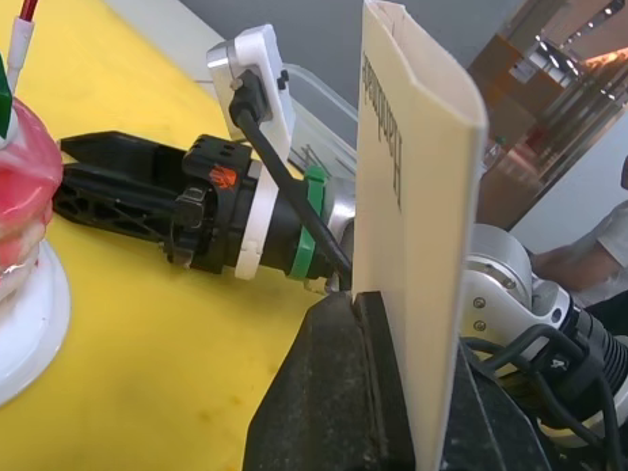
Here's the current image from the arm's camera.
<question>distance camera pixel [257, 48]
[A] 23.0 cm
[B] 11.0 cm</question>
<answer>A</answer>
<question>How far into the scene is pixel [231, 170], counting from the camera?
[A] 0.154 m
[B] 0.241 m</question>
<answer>B</answer>
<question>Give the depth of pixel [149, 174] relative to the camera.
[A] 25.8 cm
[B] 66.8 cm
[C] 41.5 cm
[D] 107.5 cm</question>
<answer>A</answer>
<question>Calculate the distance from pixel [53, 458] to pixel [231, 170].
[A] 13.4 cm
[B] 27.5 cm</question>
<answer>A</answer>
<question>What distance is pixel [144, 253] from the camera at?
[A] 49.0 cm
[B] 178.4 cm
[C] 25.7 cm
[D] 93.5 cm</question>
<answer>C</answer>
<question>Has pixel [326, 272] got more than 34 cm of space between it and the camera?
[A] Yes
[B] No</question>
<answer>B</answer>
